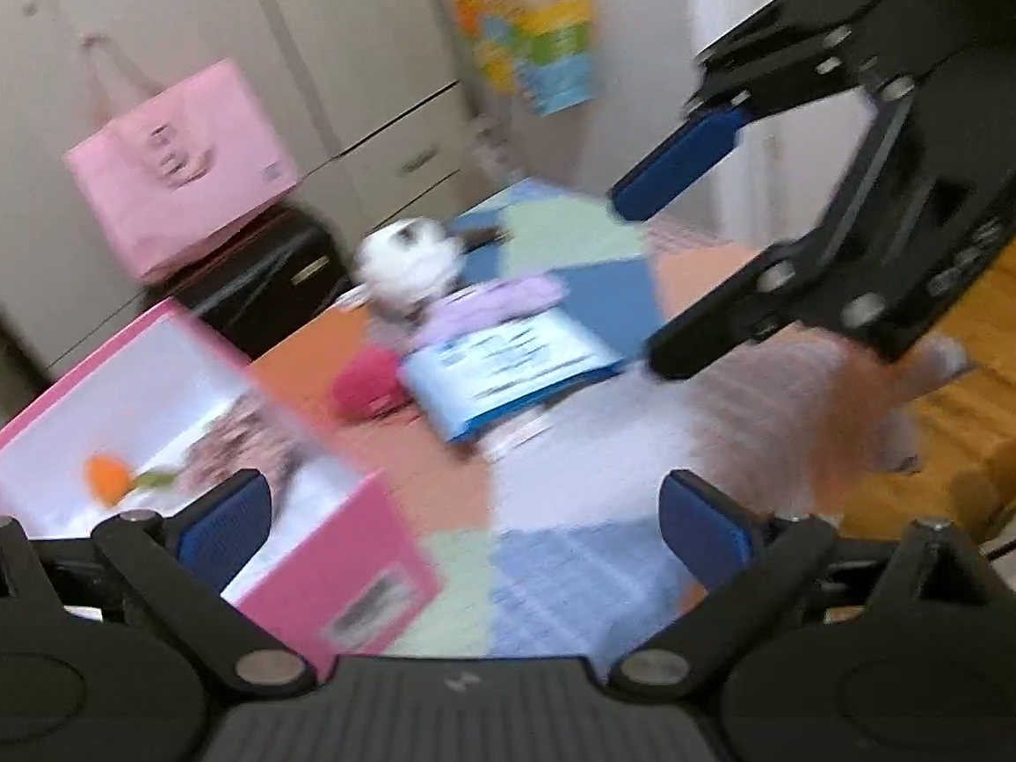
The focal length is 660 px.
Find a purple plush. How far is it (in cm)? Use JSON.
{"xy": [492, 303], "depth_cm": 45.9}
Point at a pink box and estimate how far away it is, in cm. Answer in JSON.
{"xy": [341, 577], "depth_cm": 28.5}
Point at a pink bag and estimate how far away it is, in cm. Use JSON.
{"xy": [175, 172], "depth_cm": 96.9}
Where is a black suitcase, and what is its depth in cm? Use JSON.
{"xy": [282, 272], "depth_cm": 103.0}
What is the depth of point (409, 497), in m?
0.408
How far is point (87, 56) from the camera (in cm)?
89.9
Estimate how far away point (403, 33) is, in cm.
127.5
